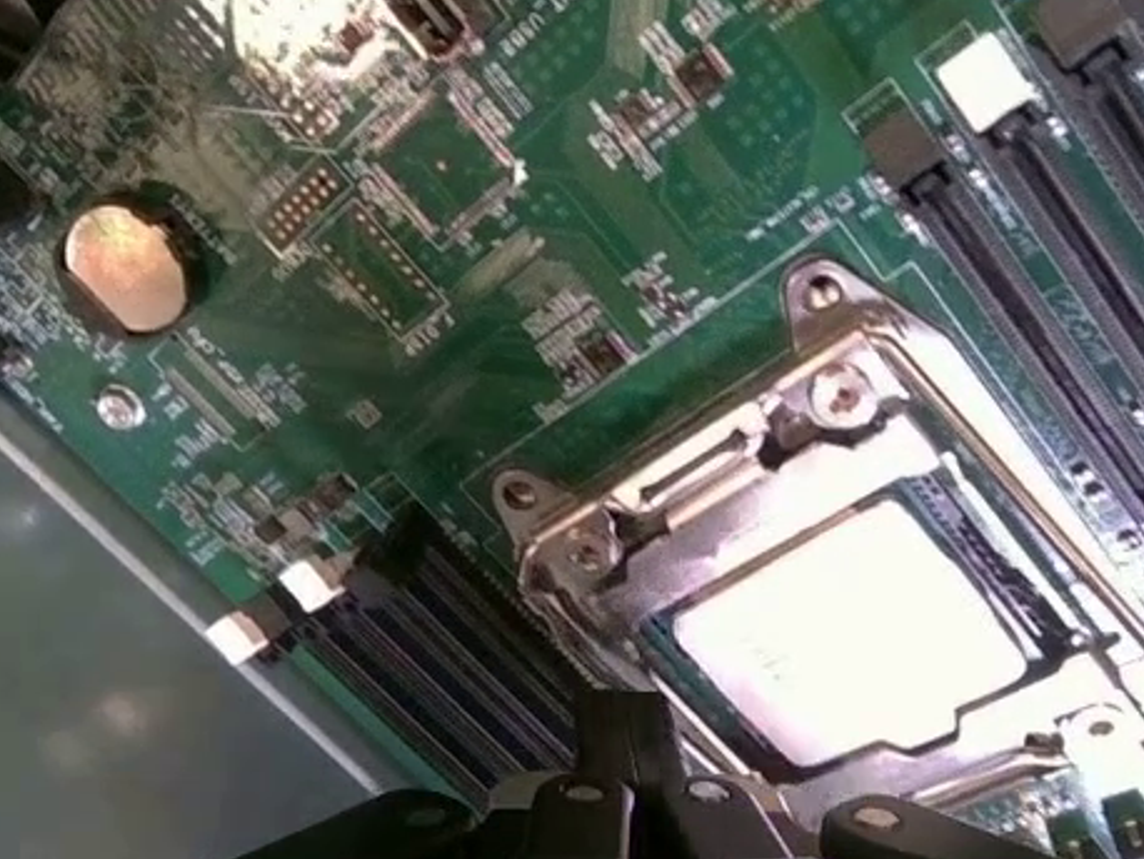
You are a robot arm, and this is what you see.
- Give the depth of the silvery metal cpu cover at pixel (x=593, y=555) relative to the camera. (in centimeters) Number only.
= 15.5
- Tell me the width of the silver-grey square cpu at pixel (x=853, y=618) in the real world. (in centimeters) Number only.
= 4.2
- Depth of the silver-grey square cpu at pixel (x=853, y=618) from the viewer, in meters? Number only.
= 0.148
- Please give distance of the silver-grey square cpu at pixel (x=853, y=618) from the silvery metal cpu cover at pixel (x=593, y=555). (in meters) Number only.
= 0.040
